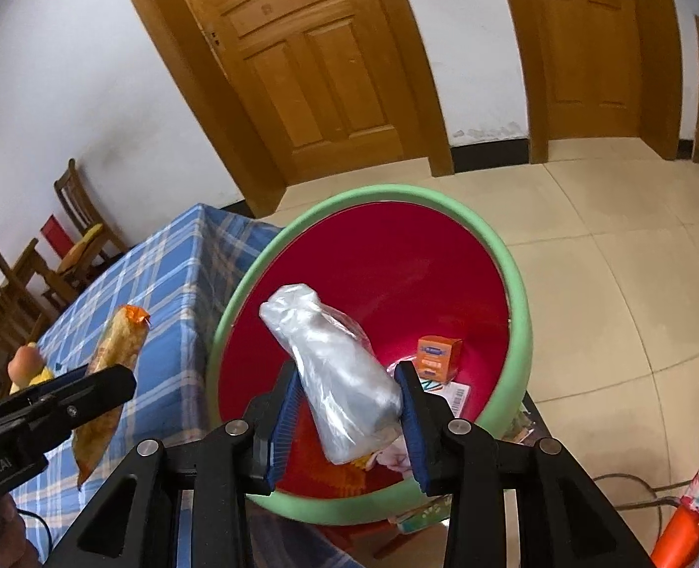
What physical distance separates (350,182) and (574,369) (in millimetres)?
1212

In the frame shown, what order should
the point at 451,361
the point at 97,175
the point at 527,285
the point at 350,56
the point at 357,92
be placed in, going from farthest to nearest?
the point at 97,175 > the point at 357,92 > the point at 350,56 > the point at 527,285 > the point at 451,361

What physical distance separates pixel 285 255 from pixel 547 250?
835 mm

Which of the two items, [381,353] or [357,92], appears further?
[357,92]

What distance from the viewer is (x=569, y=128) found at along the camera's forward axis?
105.5 centimetres

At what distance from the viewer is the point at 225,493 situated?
0.165ft

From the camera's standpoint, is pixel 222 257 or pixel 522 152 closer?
pixel 222 257

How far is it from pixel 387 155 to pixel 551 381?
3.978 feet

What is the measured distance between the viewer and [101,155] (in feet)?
3.926

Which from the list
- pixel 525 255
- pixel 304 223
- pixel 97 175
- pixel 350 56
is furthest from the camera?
pixel 97 175

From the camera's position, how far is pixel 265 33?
96.7 cm

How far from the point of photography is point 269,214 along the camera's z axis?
148.0cm

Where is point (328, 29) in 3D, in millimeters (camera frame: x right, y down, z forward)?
(-85, -1059, 946)

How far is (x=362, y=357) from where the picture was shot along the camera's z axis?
105mm

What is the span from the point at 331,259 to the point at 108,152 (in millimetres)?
1736

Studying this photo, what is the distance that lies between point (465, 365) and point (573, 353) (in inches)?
17.60

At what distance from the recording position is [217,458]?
2.39 inches

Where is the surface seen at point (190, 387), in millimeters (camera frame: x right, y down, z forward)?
(-105, 68, 176)

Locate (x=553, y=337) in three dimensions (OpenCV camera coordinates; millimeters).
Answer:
(498, 128, 621)

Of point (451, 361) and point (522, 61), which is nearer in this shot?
point (451, 361)

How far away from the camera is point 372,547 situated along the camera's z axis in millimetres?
261

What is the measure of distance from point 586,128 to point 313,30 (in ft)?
4.419

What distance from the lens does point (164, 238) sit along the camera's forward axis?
374 mm
